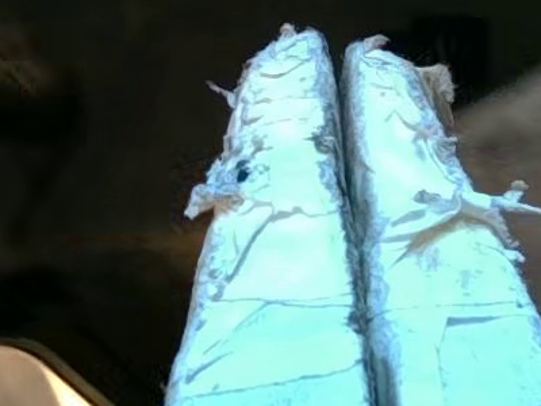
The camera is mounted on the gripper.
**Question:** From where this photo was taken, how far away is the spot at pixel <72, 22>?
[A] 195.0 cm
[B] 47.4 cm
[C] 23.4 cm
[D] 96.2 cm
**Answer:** [C]

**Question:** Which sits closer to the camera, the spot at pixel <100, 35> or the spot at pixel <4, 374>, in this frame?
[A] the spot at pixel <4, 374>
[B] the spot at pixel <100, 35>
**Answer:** [B]

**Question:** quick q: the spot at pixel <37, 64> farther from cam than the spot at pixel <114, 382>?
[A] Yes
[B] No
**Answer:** [B]

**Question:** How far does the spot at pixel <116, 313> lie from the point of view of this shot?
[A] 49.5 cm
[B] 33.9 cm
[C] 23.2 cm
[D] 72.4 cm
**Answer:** [D]

